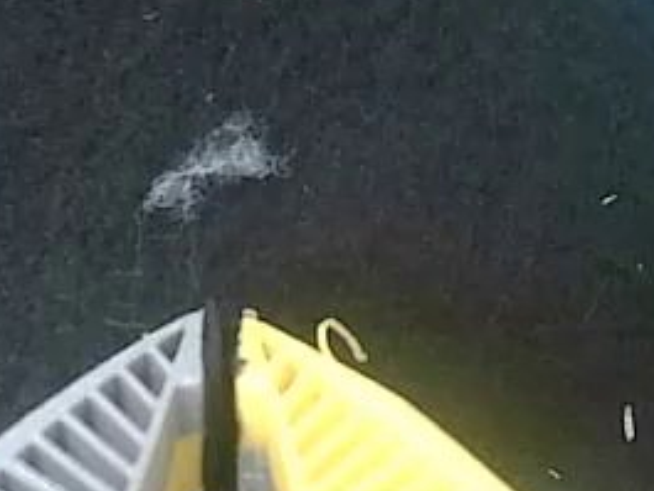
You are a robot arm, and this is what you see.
Input: distance camera the point at column 376, row 252
In mm, please. A rough figure will do. Leave out the unit.
Output: 181
Input: Depth order question: does the point at column 149, row 440 come after the point at column 625, row 408 going away from the camera?
Output: No
Input: Let me know the depth of the point at column 188, row 97. In mm, please. A rough figure will do. Leave out the unit.
Output: 181
Input: I want to know how far the point at column 20, row 329 is from the camera. In mm, please. A rough figure will do. Leave out the unit.
Output: 177
Input: Distance from the point at column 20, row 329 to the point at column 188, row 97? In mm, please. A rough figure will do. Leave out the unit.
Output: 45
